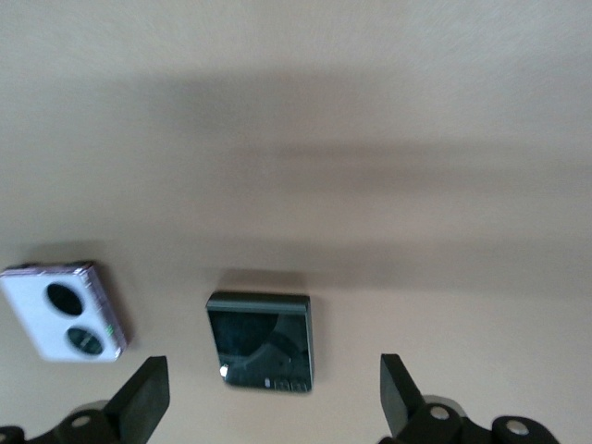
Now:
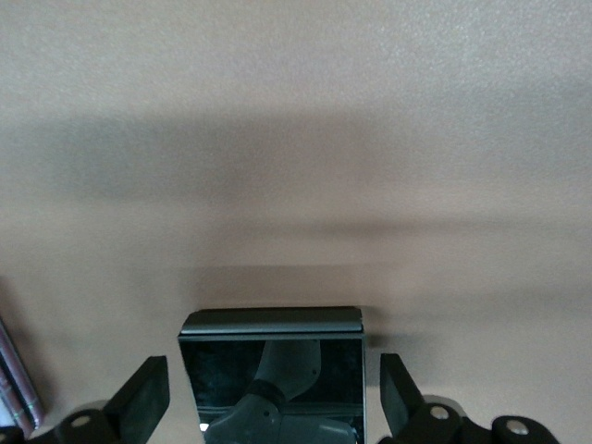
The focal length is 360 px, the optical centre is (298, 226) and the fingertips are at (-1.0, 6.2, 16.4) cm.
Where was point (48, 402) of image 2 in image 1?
[130, 336]
